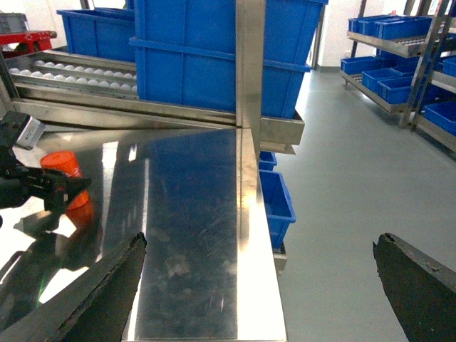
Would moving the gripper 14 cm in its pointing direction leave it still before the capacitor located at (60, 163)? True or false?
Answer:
true
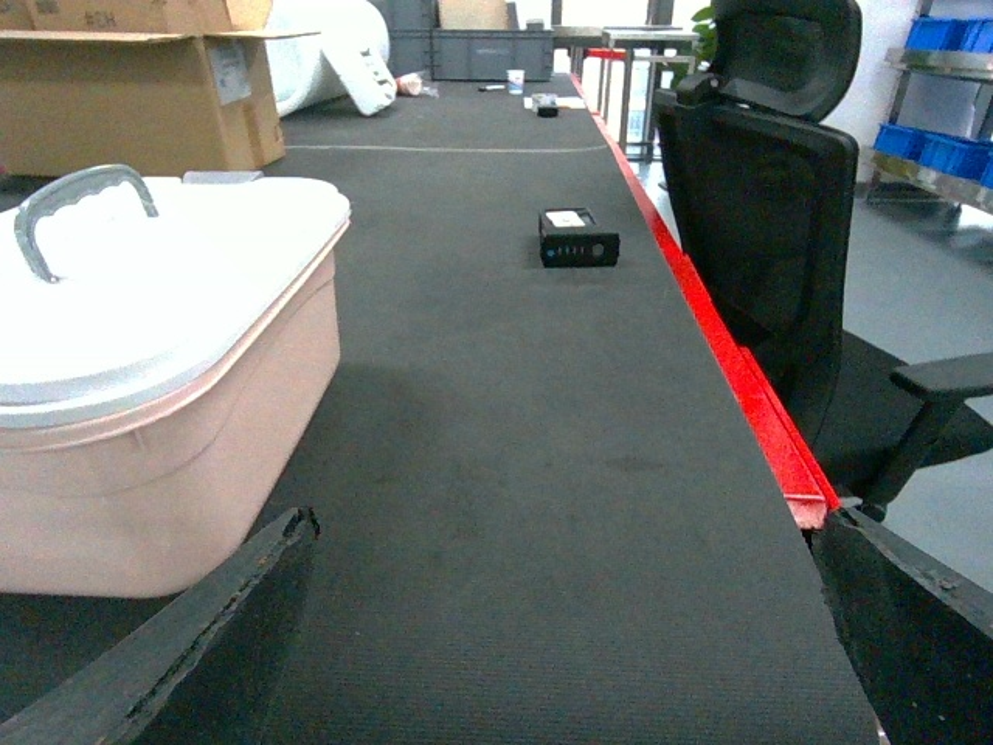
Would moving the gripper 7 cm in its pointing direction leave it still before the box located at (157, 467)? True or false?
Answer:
true
